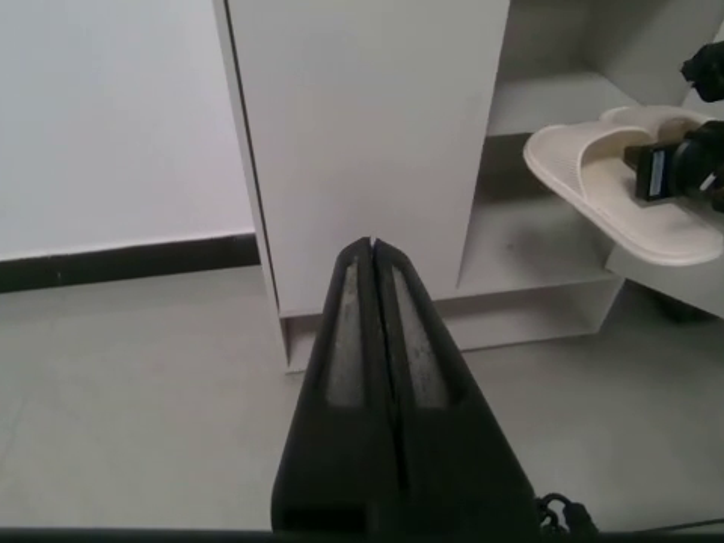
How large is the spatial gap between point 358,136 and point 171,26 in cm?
32.8

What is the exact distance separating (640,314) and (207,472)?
70.5 cm

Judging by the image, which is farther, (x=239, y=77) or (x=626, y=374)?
(x=626, y=374)

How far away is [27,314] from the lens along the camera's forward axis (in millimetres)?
770

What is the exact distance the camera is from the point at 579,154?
0.422 metres

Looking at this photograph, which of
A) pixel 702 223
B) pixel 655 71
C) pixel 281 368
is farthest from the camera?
pixel 281 368

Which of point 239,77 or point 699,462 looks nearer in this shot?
point 239,77

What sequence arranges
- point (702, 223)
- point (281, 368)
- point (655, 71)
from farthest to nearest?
point (281, 368) > point (655, 71) > point (702, 223)

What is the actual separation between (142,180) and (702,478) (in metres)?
0.874

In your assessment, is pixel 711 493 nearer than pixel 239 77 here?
No

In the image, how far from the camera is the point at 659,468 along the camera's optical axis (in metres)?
0.653

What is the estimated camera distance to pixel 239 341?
0.746 m

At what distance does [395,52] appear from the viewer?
41.9 cm

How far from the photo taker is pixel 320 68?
415 mm

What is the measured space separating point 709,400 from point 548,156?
0.514m

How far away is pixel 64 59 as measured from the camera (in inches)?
23.72

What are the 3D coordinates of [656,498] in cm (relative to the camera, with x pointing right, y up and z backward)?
(36.6, -28.3, -62.6)

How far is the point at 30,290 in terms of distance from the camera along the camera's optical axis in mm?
799

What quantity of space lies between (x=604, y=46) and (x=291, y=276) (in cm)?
50.8

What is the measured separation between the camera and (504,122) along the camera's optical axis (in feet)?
1.896

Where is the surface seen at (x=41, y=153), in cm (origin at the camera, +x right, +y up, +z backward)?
(-46.2, 17.0, -67.1)

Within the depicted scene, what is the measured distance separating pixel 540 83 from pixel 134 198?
0.607 meters

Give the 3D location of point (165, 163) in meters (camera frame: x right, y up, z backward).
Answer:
(-0.297, 0.161, -0.715)
